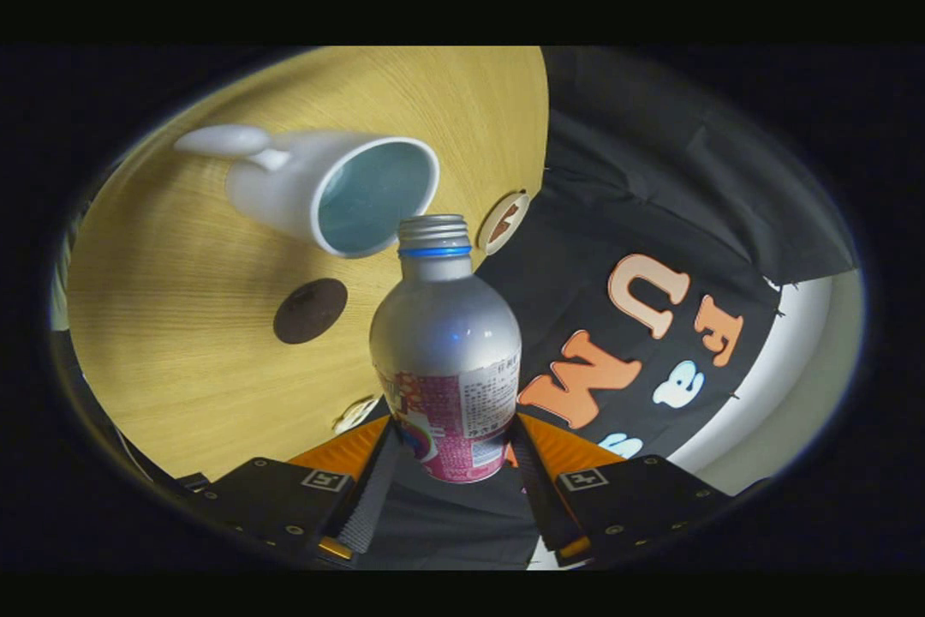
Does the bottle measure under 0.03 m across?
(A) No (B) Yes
(A)
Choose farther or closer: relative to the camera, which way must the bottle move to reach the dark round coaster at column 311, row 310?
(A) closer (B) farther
(B)
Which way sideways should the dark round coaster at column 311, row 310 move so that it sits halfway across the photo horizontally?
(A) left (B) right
(B)
